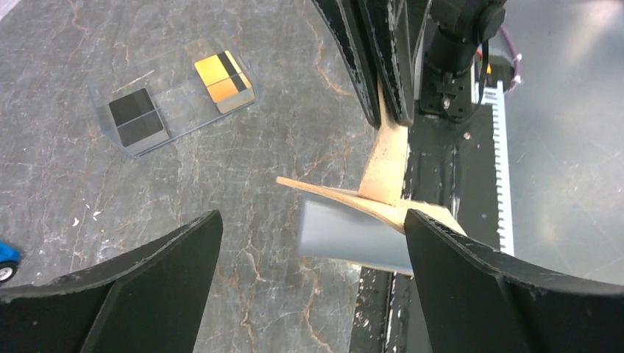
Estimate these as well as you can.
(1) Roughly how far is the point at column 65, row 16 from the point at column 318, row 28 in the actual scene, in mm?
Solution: about 459 mm
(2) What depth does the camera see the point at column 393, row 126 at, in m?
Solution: about 0.133 m
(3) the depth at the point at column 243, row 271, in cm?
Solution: about 35.4 cm
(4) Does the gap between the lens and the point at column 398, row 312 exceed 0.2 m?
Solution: yes
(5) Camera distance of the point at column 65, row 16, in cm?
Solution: about 56.9 cm
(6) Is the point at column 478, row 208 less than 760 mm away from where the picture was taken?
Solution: yes
